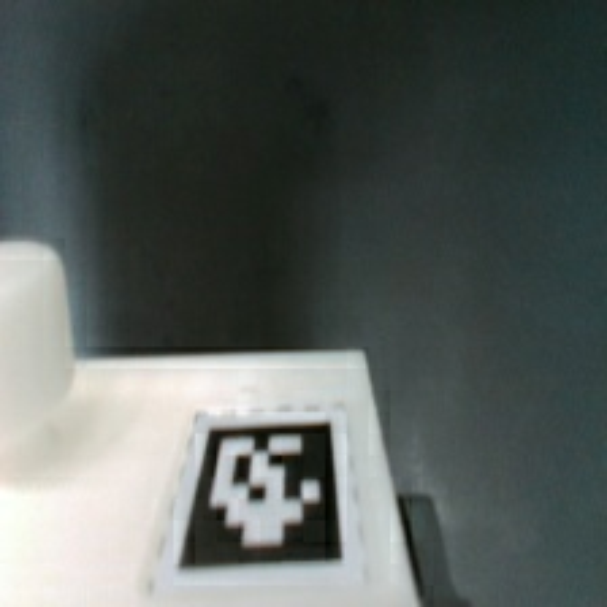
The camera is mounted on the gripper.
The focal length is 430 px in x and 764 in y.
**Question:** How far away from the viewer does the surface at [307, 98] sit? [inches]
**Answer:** It's roughly 4.8 in from the lens.

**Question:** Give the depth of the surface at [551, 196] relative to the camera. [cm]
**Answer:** That's 12.8 cm.

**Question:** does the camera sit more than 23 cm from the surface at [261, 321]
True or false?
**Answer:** false

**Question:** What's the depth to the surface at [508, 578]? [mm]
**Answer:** I'd estimate 149 mm.

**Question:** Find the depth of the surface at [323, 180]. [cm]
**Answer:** The camera is 12.5 cm from the surface at [323, 180].

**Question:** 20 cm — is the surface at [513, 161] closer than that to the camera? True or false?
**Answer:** true

